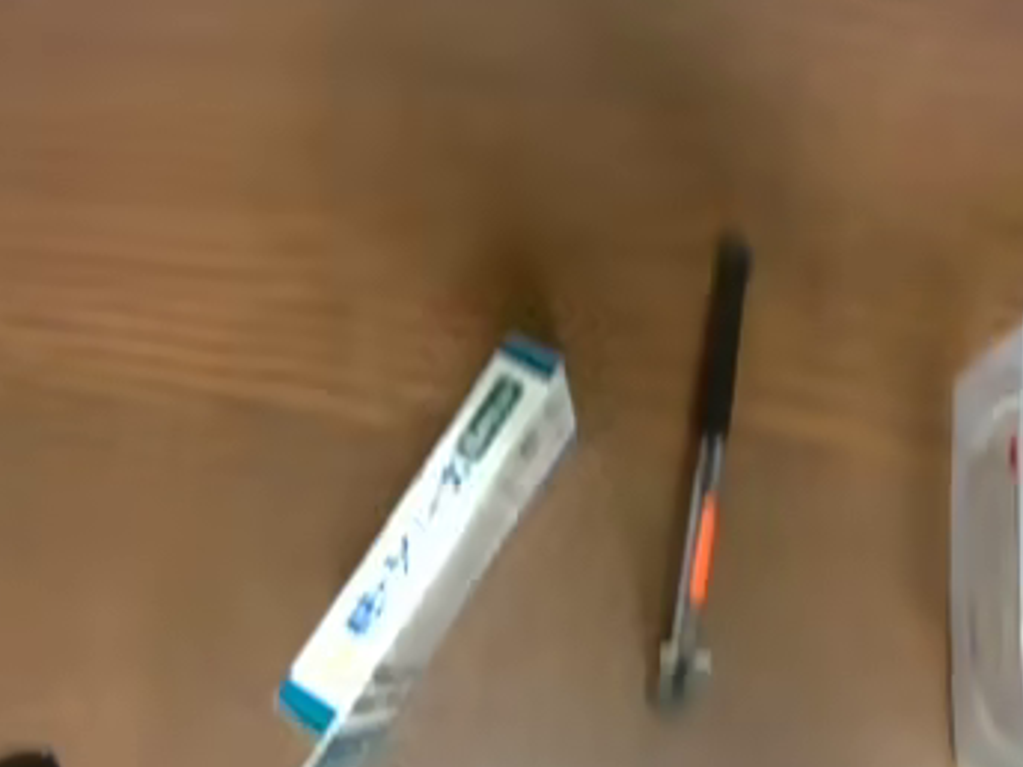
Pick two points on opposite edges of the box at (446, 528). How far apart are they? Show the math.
Actual size ≈ 13.5 cm
Edges: (316, 736), (556, 353)
Size in pixels = √((556 - 316)² + (736 - 353)²) = 452 px
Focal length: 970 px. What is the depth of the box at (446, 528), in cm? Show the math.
Distance = focal length × actual size / size in pixels = 970 × 13.5 / 452 = 29.0 cm
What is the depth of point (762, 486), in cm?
38.0
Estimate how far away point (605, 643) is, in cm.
36.6
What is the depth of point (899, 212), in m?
0.40
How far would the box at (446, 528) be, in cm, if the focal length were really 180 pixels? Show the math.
Distance = focal length × actual size / size in pixels = 180 × 13.5 / 452 = 5.4 cm
